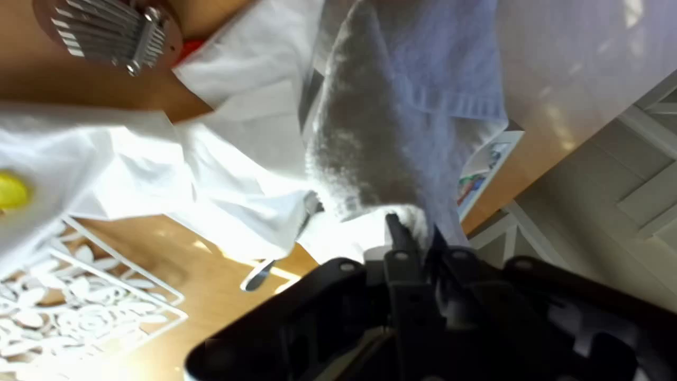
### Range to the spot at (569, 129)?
46.2 centimeters

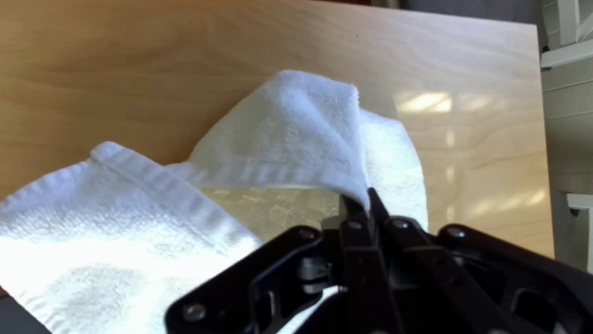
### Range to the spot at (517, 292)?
10.2 centimeters

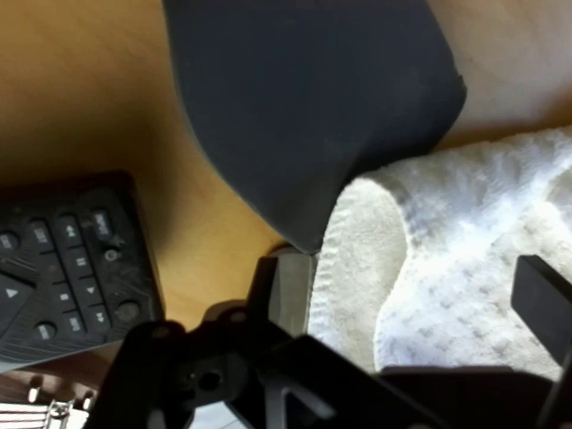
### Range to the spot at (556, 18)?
17.4 centimeters

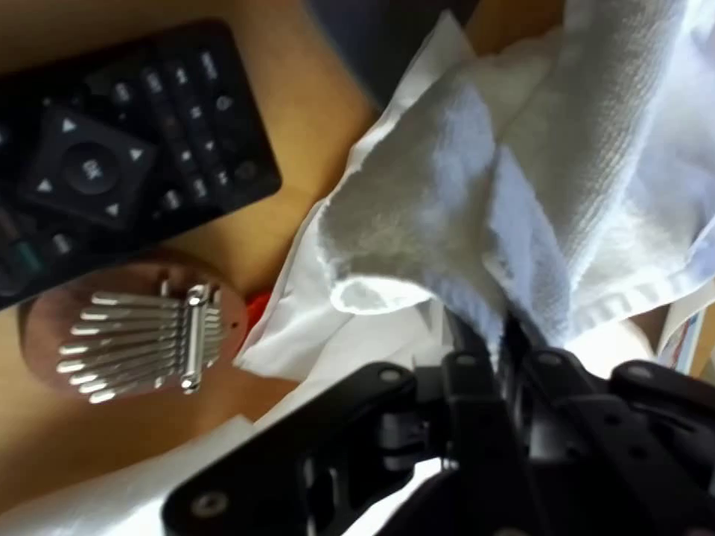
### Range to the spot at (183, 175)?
16.1 centimeters

